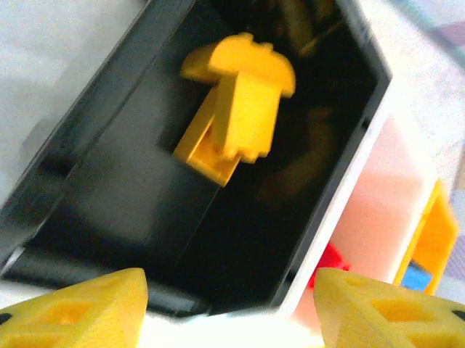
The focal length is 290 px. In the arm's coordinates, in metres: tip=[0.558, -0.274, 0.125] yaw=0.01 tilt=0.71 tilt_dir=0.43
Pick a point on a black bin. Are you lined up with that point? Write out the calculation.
Black bin: pixel (108, 217)
Going straight down, the gripper lands at: (129, 213)
Offset right in the picture ≈ -0.011 m
Offset up in the picture ≈ -0.001 m
Picture right, in the arm's axes = (cos(yaw), sin(yaw)) = (cos(0.01), sin(0.01)) = (1.000, 0.010)
Picture up, in the arm's axes = (-sin(yaw), cos(yaw)) = (-0.010, 1.000)
Move = offset right · picture right + offset up · picture up = -0.011 · (1.000, 0.010) + (-0.001) · (-0.010, 1.000) = (-0.011, -0.001) m
Target = tip + move = (0.558, -0.274) + (-0.011, -0.001) = (0.547, -0.275) m
Distance to move = √((-0.011)² + (-0.001)²) = 0.011 m
Lined up (within 0.02 m)? 0.011 < 0.02, so yes
